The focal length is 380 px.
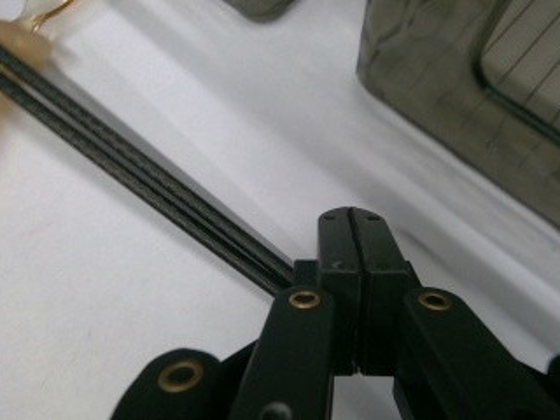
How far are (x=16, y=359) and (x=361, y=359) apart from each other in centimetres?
9.8

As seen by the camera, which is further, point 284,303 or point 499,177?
point 499,177

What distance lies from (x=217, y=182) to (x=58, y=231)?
0.051m

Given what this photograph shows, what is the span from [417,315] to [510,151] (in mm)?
62

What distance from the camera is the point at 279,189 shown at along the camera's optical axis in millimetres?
119

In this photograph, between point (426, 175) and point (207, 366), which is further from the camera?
point (426, 175)

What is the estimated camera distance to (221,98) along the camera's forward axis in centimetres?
13.1

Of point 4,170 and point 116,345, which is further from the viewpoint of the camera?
point 4,170

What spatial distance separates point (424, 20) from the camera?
0.284ft

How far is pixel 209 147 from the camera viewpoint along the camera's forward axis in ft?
0.412

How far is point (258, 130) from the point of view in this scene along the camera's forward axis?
0.126 metres

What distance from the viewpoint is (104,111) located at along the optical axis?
5.30 inches

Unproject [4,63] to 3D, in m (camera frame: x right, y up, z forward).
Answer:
(-0.086, 0.046, 0.126)

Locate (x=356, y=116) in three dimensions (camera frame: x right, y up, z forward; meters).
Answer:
(0.025, 0.031, 0.124)

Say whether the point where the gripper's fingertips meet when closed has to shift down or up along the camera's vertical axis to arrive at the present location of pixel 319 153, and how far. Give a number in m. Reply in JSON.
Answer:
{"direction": "up", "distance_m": 0.027}

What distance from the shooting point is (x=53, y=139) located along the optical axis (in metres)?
0.133

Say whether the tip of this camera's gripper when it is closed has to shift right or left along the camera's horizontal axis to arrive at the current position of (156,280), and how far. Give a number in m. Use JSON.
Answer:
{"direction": "left", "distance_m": 0.053}

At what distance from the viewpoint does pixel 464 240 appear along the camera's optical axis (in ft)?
0.353

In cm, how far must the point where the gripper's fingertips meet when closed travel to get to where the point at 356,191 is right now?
1.6

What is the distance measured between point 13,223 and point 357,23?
13.3 cm

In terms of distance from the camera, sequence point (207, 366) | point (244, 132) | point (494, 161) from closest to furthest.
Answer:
point (207, 366) < point (494, 161) < point (244, 132)

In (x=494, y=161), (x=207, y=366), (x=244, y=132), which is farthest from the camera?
(x=244, y=132)

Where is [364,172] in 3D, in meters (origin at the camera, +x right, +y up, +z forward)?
(0.027, 0.012, 0.117)

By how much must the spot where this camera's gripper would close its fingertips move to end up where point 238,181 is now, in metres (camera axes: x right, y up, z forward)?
(-0.030, 0.018, 0.010)

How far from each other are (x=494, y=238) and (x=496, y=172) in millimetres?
20

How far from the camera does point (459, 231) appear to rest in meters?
0.108

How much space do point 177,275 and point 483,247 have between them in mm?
90
